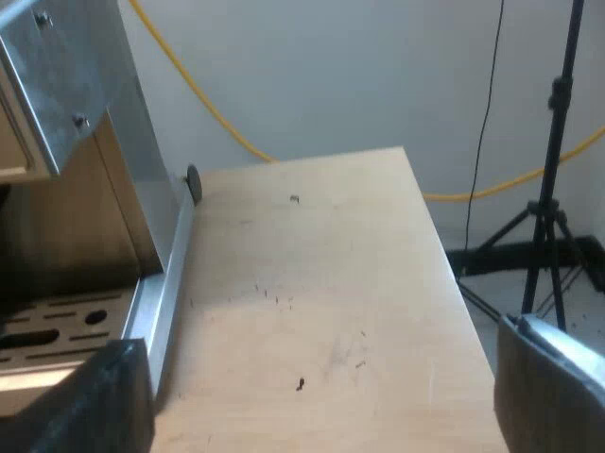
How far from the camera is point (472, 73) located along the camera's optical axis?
1234mm

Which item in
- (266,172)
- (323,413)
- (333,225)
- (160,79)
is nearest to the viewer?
(323,413)

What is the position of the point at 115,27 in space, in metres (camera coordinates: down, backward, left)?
(-0.189, -0.524, 0.176)

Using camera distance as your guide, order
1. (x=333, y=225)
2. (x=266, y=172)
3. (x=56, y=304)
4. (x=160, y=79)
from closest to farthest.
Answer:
(x=56, y=304)
(x=333, y=225)
(x=266, y=172)
(x=160, y=79)

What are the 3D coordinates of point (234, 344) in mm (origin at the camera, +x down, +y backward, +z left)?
(102, -543, 71)

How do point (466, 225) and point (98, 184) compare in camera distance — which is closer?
point (98, 184)

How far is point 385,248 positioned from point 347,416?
8.66 inches

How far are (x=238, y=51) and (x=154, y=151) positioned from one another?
0.652 meters

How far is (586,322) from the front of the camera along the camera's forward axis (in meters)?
1.467

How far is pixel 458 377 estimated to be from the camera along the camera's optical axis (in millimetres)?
484

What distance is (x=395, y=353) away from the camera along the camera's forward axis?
0.513m

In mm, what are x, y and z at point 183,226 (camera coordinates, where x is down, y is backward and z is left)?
(-11, -642, 141)

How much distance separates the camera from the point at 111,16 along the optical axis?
1.691ft

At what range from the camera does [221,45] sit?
1168 millimetres

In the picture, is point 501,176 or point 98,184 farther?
point 501,176

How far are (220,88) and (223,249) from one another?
651 millimetres

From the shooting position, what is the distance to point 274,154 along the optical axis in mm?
1318

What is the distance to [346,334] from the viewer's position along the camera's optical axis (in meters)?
0.537

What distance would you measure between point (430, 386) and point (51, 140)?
34.1 cm

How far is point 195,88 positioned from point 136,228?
744 millimetres

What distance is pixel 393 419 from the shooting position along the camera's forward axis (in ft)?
1.508

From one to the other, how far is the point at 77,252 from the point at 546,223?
38.55 inches

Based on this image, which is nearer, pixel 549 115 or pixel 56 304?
pixel 56 304
